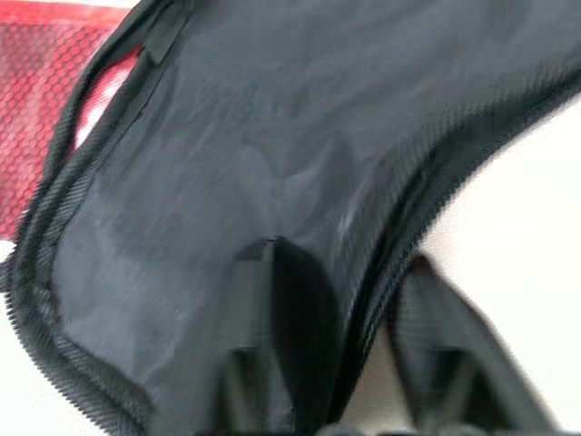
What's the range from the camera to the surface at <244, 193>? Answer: 10.7 cm
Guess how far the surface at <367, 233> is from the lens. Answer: 8.1 cm
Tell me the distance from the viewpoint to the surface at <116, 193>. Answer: 11.6 cm
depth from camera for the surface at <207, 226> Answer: 10.6 cm
